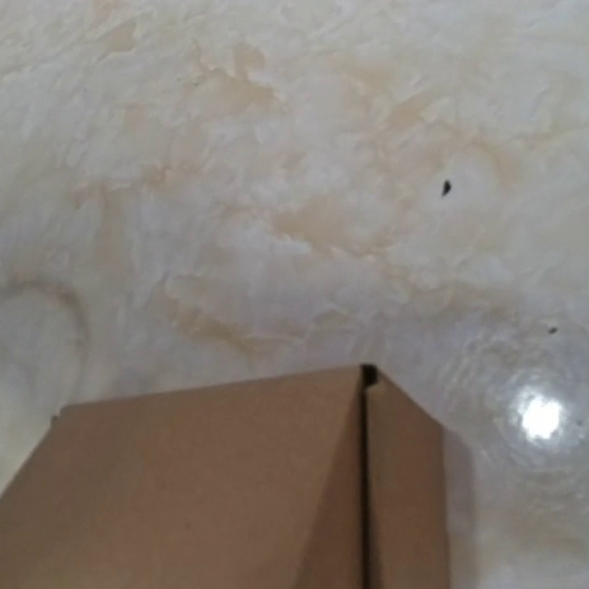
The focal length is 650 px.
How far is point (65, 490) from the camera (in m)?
0.159
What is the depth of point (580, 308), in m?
0.195
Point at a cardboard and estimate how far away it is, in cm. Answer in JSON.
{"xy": [284, 492], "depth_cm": 13.2}
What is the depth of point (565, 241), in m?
0.205
